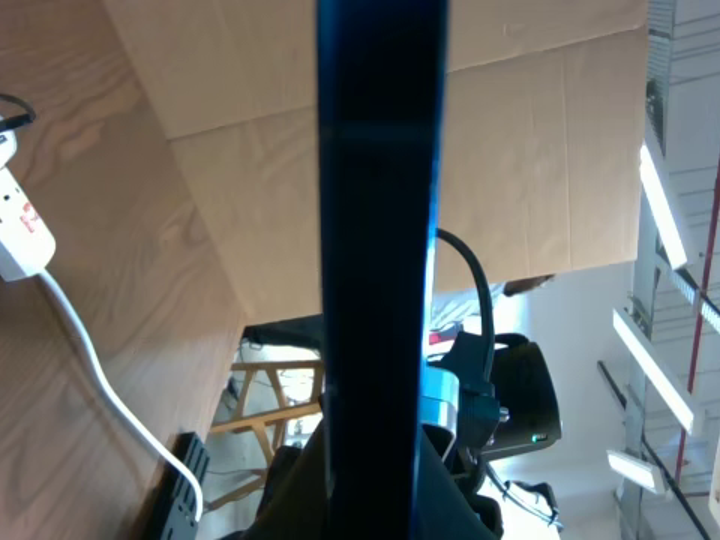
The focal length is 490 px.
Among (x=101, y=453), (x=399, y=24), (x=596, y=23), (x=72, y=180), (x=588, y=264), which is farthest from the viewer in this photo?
(x=588, y=264)

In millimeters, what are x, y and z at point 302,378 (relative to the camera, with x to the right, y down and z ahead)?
(-323, 613, 2759)

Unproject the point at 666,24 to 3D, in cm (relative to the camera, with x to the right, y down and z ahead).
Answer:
(187.1, -149.6, 289.9)

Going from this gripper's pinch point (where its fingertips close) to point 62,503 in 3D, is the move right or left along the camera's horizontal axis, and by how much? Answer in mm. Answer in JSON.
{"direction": "left", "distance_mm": 292}

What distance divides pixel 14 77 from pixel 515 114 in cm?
66.9

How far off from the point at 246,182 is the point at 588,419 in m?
4.621

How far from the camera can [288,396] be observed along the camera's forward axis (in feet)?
9.255

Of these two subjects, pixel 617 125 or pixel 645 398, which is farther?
pixel 645 398

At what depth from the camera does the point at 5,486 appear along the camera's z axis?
0.422m

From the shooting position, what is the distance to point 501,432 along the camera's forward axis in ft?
0.844

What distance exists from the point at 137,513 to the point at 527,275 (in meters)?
0.741

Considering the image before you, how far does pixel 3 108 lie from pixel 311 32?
418 mm

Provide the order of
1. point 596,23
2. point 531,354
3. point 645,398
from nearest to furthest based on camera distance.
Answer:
point 531,354 < point 596,23 < point 645,398

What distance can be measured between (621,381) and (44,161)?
4.791 m

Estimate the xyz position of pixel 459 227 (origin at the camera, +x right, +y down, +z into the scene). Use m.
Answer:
(0.182, -0.078, 0.885)

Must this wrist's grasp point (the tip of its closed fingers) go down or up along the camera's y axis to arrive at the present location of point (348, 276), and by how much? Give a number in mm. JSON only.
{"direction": "up", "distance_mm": 33}

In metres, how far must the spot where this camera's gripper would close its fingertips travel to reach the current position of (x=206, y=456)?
0.712

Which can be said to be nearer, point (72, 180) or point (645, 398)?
point (72, 180)

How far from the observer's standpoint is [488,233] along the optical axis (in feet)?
2.922

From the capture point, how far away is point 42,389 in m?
0.482

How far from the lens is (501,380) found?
0.259 meters

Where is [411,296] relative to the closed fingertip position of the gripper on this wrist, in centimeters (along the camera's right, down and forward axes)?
(0.4, -3.1, -4.3)

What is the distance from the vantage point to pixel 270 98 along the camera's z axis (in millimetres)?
795

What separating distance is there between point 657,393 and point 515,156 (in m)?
4.281

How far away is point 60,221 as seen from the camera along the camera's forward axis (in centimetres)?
55.4

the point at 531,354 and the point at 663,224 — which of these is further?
the point at 663,224

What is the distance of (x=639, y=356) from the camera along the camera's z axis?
3.796 m
